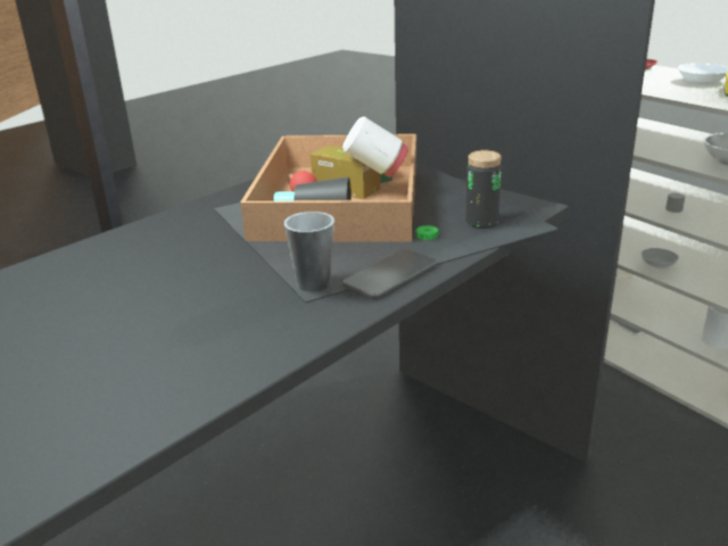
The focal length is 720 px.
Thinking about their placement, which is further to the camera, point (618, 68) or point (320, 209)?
point (618, 68)

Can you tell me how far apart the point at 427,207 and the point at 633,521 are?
0.940 m

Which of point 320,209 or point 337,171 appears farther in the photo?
point 337,171

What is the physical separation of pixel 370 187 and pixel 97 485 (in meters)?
0.857

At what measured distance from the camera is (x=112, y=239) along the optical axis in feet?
4.351

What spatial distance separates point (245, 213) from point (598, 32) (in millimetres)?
810

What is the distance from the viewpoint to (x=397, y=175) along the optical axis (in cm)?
156.1

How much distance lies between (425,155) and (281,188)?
52.0 cm

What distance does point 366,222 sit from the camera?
125.4cm

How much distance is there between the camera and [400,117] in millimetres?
1903

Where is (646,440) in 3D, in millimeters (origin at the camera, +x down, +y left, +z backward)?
(456, -768, -1969)

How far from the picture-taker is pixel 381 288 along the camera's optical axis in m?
1.098

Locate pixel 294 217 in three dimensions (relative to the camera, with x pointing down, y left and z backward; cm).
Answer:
(-8.6, 10.9, -111.0)

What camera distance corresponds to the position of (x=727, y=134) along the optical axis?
1952 millimetres

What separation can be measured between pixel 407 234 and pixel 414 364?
3.399 ft

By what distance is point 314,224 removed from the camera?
44.29 inches

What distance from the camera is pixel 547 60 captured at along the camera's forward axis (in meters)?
1.561

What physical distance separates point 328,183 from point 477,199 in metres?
0.268

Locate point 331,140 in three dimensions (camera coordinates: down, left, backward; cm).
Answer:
(-29.6, 7.3, -159.9)

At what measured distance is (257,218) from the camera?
1.269 m
